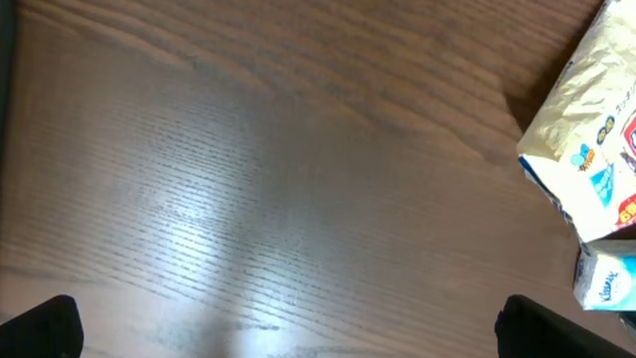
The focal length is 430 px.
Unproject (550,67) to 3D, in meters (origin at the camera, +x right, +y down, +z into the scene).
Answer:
(0.162, -0.078, 0.312)

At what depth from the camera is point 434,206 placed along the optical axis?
338 mm

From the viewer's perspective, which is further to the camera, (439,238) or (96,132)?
(439,238)

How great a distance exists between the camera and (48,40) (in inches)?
10.63

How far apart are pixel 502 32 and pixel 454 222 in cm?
14.2

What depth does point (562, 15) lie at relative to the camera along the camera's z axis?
30.1 centimetres

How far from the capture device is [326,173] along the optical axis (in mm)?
320

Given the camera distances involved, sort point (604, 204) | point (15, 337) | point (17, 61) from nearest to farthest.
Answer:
point (15, 337)
point (17, 61)
point (604, 204)

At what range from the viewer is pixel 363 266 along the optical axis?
0.348m

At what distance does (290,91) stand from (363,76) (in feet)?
0.169

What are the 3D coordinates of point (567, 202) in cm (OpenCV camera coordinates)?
(16.1, 1.5, 29.2)

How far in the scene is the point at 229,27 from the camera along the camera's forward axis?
0.920 feet

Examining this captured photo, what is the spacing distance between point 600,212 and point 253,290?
0.253m

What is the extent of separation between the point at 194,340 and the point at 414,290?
186 millimetres

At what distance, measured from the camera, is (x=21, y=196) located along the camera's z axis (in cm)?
30.1

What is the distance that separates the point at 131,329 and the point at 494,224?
303 millimetres

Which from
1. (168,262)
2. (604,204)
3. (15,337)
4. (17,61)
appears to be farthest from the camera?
(168,262)

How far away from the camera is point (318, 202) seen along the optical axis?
0.327 m

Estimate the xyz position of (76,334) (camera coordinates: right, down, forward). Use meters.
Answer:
(-0.055, 0.035, 0.094)

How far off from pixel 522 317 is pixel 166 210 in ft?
0.900

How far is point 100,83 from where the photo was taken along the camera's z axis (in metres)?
0.282

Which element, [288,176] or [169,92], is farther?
[288,176]

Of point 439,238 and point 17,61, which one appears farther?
point 439,238
